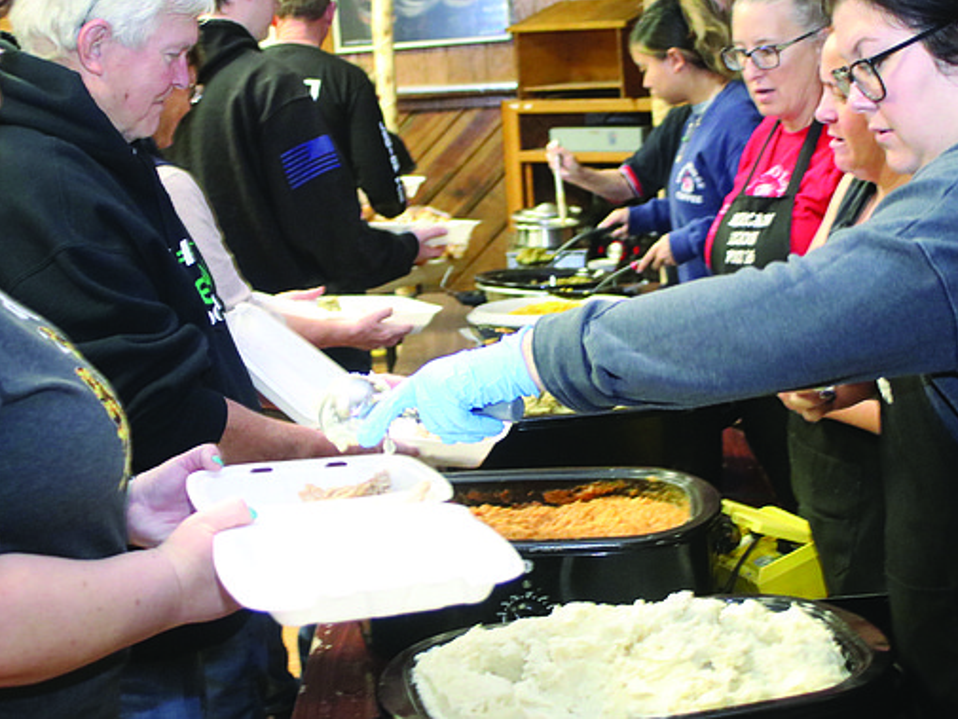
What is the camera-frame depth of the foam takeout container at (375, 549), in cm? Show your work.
Edges: (216, 572), (514, 547)
Real size across the line of sight ≈ 26.5 cm
Apparent size = √((514 − 216)² + (572 − 547)²) = 299 px
Focal length ≈ 1190 px
Distance from the camera = focal length × real size / apparent size = 1190 × 26.5 / 299 = 105.5 cm
